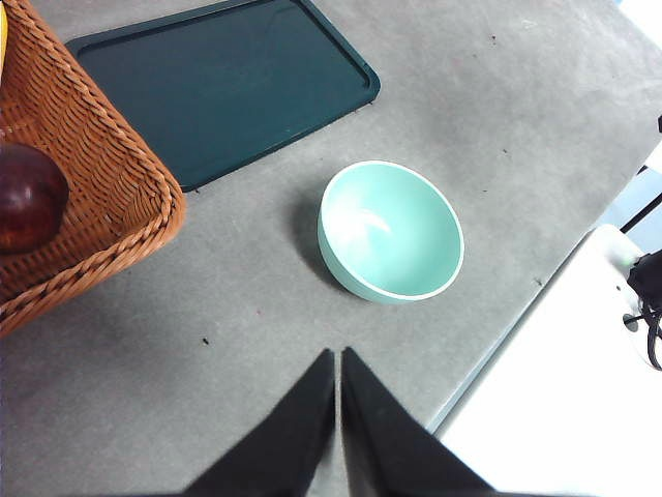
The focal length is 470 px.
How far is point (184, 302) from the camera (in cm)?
33.5
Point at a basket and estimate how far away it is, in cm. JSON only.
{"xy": [104, 176], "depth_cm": 32.4}
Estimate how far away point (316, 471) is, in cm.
9.7
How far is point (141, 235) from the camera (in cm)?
28.2
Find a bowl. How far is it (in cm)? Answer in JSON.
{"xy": [390, 231], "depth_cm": 42.7}
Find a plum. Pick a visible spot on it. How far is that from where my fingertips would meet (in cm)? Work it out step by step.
Where the fingertips would meet: at (342, 361), depth ~ 12.3 cm
Plum: at (26, 200), depth ~ 26.6 cm
Forward = object depth - fingertip depth = 26.6 - 12.3 = 14.3 cm
Right of the fingertips ~ -17.7 cm
Down from the fingertips ~ -5.7 cm
Straight-line distance = sqrt(forward**2 + right**2 + down**2) = sqrt(14.3**2 + (-17.7)**2 + (-5.7)**2) = 23.5 cm
